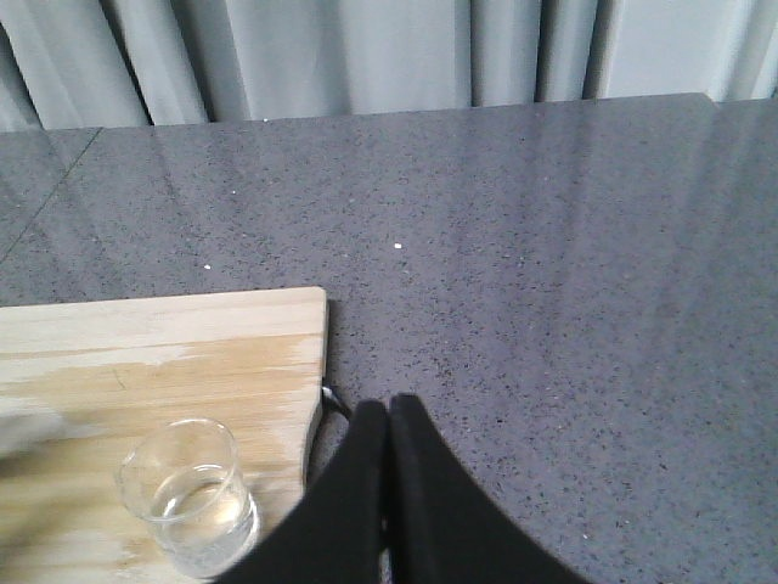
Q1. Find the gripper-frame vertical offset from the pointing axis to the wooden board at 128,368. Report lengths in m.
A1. down: 0.113

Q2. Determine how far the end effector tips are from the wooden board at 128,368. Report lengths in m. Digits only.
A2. 0.308

